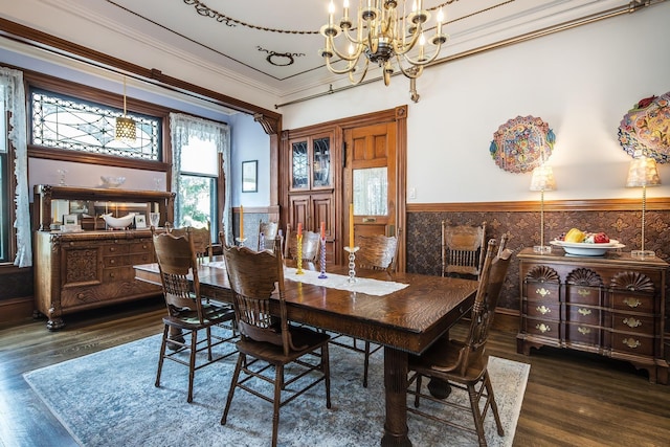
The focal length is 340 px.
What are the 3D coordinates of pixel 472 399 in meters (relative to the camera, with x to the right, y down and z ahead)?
(0.62, 0.79, 1.52)

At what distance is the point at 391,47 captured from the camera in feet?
7.03

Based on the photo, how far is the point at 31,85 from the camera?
3723 mm

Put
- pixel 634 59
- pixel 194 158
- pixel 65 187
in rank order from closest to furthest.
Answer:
1. pixel 634 59
2. pixel 65 187
3. pixel 194 158

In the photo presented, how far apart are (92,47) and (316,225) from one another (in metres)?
3.07

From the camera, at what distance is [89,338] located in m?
3.16

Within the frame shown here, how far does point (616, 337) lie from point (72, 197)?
17.9 feet

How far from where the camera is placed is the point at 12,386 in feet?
7.45

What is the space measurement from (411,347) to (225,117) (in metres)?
5.39

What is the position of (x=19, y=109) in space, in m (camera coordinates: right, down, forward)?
(-3.31, -1.20, 3.56)

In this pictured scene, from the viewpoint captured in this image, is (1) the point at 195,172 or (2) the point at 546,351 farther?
(1) the point at 195,172

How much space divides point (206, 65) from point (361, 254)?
120 inches

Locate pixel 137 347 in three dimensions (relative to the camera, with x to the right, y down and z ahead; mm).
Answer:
(-1712, 1072, 2945)

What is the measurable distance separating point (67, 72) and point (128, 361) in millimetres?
3456

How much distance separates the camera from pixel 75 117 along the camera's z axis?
13.5 ft

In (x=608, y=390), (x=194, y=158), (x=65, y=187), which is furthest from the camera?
(x=194, y=158)

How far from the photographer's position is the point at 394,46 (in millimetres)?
2238

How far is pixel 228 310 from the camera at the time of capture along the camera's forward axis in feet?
8.22

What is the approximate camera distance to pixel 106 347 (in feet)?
9.71

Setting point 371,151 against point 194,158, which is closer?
point 371,151

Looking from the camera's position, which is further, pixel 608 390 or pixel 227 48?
pixel 227 48

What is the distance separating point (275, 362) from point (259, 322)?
0.22 meters

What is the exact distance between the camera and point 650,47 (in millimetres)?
2648
